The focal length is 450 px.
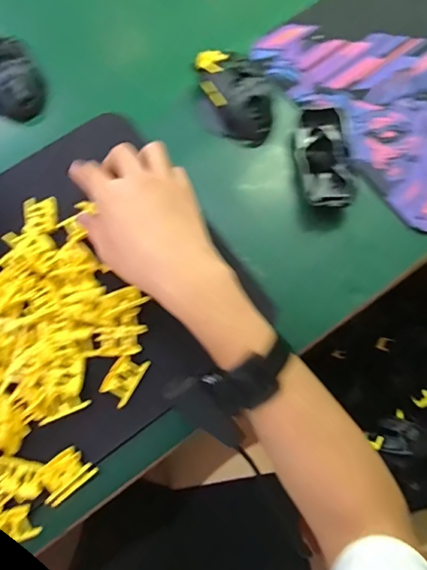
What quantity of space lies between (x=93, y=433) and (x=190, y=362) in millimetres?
107

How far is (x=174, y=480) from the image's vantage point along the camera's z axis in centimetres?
53.7

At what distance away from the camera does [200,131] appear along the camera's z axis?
50.4 cm

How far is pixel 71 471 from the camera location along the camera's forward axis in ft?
1.261

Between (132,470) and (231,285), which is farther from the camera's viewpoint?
(132,470)

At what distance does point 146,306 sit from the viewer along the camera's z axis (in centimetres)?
42.1

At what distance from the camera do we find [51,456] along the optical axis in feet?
1.278

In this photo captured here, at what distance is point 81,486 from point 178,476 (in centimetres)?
17.4

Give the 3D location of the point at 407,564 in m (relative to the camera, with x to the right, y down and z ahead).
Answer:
(0.120, 0.173, 0.278)

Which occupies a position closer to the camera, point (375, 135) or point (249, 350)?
point (249, 350)

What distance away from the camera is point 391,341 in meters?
0.841

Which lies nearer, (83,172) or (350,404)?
(83,172)

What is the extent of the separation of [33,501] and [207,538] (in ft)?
0.753

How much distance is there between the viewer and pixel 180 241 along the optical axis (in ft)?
1.102

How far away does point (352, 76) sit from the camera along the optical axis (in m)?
0.508

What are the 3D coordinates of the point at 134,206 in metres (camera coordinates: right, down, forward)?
(-0.061, -0.061, 0.348)

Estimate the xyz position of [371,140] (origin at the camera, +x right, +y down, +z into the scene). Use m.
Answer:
(0.171, -0.155, 0.482)

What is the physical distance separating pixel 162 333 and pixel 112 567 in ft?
1.015

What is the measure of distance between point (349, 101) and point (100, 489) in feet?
1.545

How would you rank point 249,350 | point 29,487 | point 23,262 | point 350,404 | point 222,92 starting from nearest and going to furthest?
1. point 249,350
2. point 29,487
3. point 23,262
4. point 222,92
5. point 350,404

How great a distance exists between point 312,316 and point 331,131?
0.652 feet

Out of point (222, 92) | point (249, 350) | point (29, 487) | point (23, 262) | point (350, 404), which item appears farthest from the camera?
point (350, 404)

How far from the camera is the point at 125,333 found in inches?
16.57
